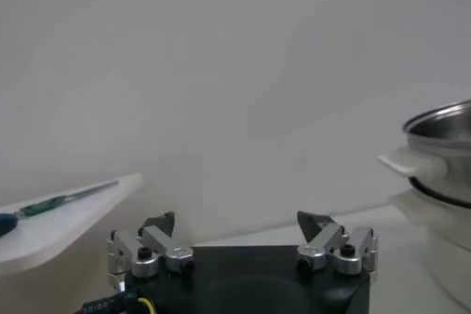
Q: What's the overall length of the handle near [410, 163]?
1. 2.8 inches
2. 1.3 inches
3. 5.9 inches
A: 1.
